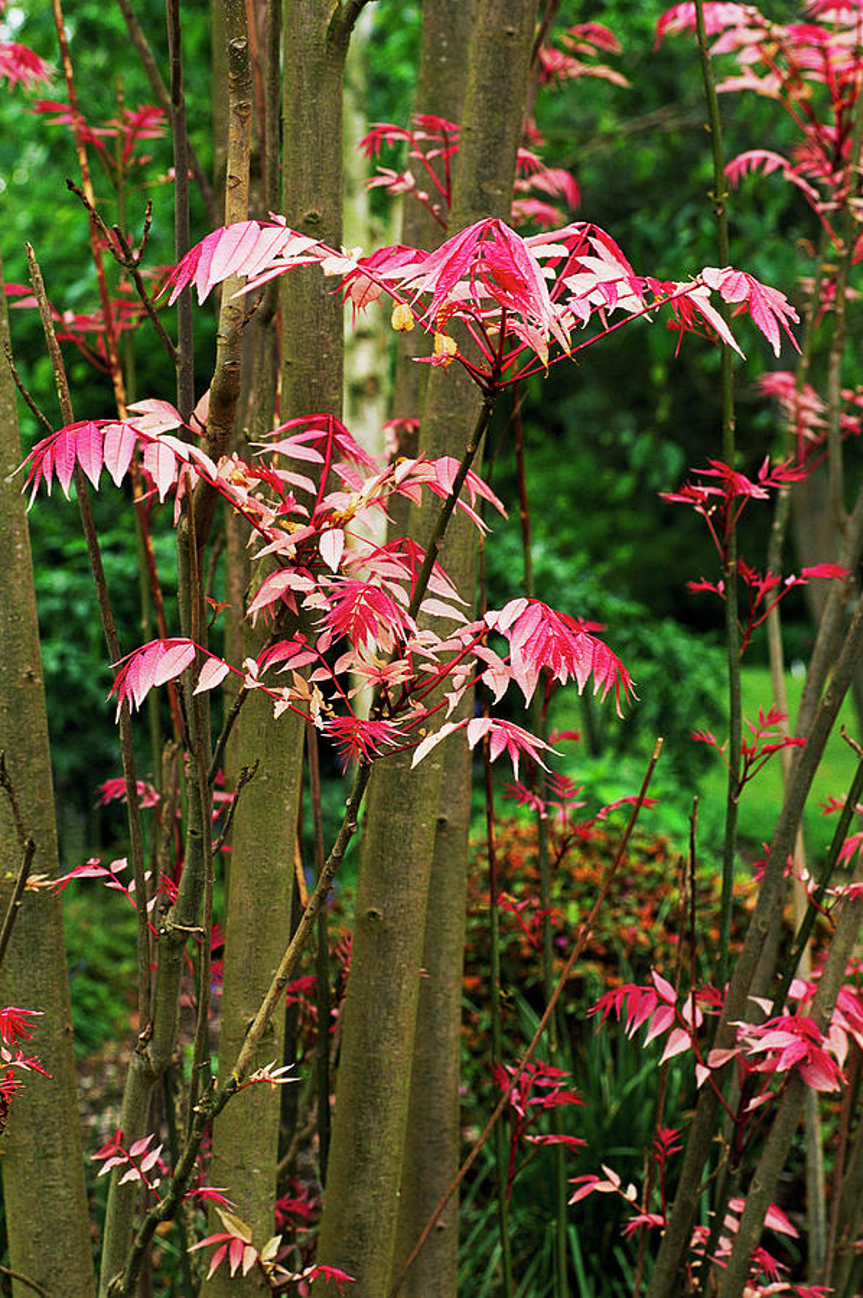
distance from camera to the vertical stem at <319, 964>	5.3 ft.
